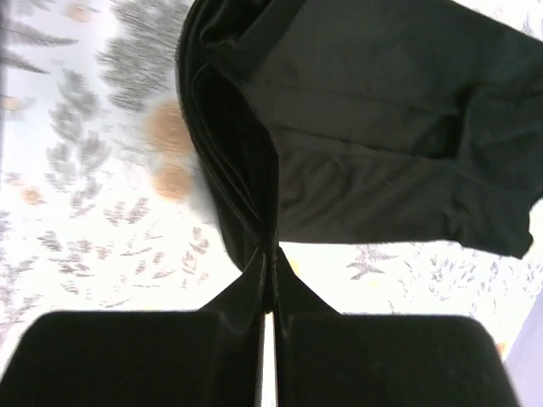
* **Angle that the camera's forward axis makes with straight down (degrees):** 29
